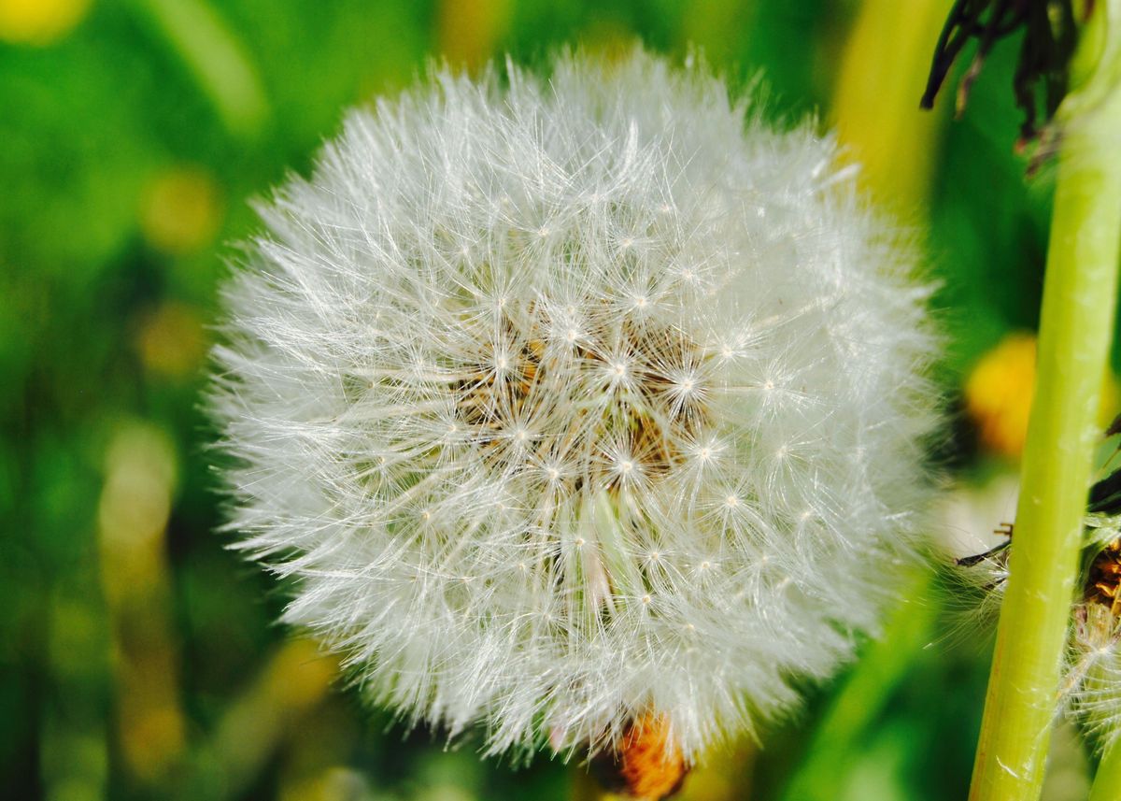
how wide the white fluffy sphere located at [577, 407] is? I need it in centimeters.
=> 4.7 cm.
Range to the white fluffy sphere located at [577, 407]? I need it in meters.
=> 0.095 m.
